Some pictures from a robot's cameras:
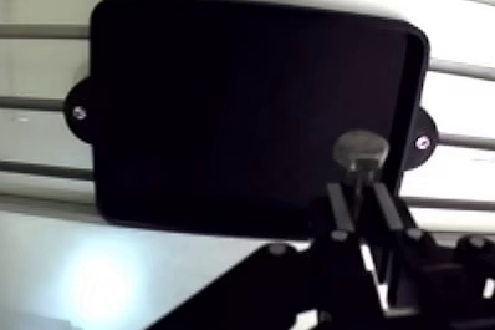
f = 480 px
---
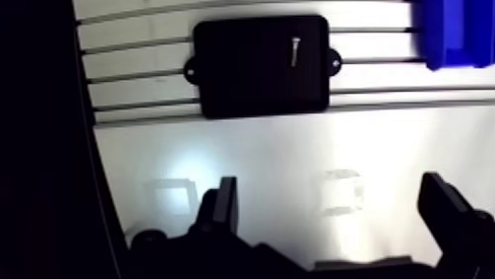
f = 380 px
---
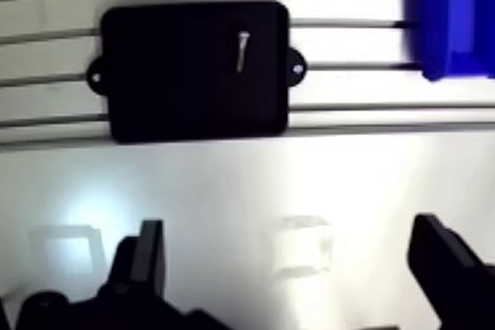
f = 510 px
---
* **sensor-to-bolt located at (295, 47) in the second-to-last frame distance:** 21.7 in
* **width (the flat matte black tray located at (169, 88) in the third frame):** 6.0 in
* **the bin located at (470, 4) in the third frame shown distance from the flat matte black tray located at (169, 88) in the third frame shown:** 14.8 in
